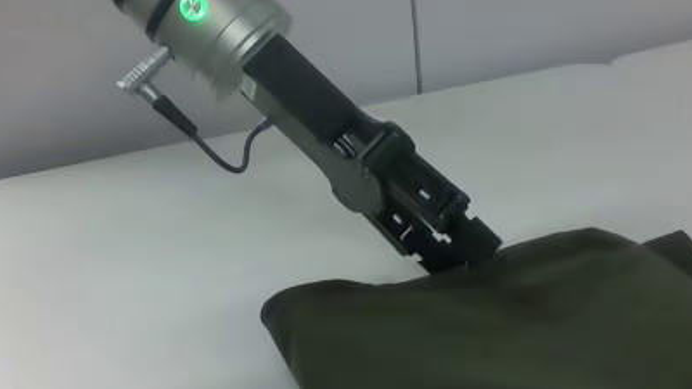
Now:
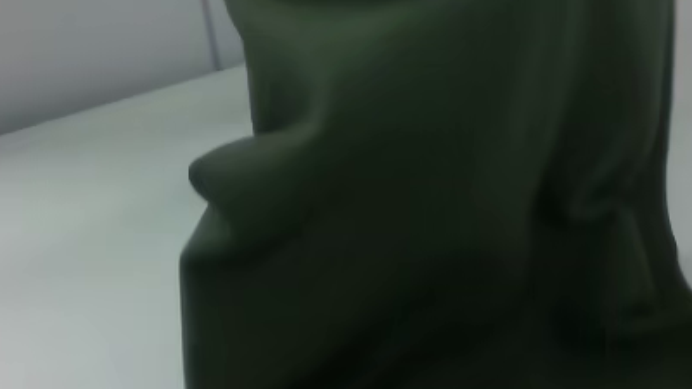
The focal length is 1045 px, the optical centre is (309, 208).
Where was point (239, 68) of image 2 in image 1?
[442, 92]
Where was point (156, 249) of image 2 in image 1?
[357, 268]
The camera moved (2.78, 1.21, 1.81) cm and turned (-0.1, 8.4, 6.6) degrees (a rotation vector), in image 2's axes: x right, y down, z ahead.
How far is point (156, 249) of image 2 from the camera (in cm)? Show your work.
Same point in image 1: (357, 268)
Lens distortion: small
Corrected for the turn = (357, 268) rotated by (0.1, -8.4, -6.6) degrees = (210, 269)
Parallax in x = 210 - 156 = 54 px
Pixels from centre = 210 - 309 = -99 px
Depth = (focal length * move right - pixels from centre * move ahead) / parallax = (1045 * 2.78 - (-99) * 1.81) / 54 = (2905.1 - (-179.19)) / 54 = 3084.29 / 54 = 57.1 cm
